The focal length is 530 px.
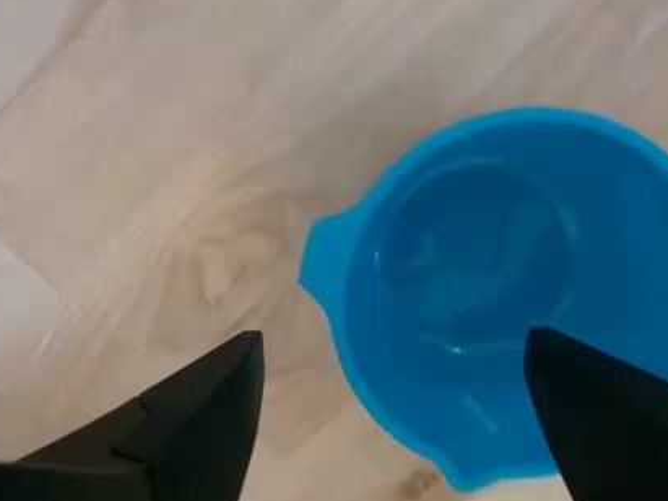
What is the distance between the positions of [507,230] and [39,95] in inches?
5.77

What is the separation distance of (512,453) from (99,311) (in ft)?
0.435

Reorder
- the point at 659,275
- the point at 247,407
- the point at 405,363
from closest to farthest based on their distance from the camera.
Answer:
the point at 247,407
the point at 659,275
the point at 405,363

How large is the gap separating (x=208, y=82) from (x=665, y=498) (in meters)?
0.146

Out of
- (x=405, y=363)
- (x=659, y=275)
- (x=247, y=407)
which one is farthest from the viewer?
(x=405, y=363)

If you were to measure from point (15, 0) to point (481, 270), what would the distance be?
0.159 m

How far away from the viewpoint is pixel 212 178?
16.3 cm

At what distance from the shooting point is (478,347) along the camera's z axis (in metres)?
0.168

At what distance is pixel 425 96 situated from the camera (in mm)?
158

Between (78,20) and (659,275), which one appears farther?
(78,20)

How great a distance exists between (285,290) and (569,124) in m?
0.098

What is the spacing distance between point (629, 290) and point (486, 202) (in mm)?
47

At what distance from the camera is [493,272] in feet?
0.540

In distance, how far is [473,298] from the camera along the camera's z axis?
167 millimetres

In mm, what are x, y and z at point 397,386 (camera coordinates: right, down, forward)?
(17, 36, 137)

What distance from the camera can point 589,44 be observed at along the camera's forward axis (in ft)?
0.506

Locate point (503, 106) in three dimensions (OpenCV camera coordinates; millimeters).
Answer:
(51, -43, 158)

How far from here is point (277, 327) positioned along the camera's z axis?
17.4cm

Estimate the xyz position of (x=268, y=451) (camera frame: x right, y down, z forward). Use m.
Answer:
(-0.023, 0.071, 0.184)

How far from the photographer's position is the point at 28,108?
0.522 feet

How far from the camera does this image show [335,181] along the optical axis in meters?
0.163

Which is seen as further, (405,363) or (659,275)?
(405,363)

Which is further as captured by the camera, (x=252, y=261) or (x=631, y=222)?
(x=252, y=261)
